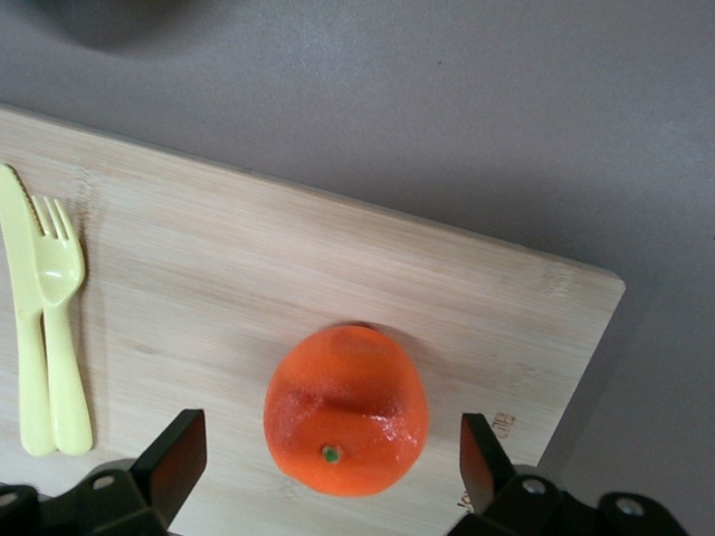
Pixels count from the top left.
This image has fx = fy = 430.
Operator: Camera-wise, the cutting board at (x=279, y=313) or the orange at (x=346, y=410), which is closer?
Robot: the orange
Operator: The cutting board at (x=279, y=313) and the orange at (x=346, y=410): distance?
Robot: Approximately 6.8 centimeters.
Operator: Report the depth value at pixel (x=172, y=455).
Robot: Its depth is about 12.4 centimeters.
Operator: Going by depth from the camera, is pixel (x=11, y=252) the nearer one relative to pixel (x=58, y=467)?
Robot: yep
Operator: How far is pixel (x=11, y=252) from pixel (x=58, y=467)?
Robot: Straight line: 14.4 centimeters.
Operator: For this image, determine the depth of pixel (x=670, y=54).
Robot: 18.0 centimeters.
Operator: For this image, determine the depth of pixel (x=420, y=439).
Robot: About 18.9 centimeters from the camera.
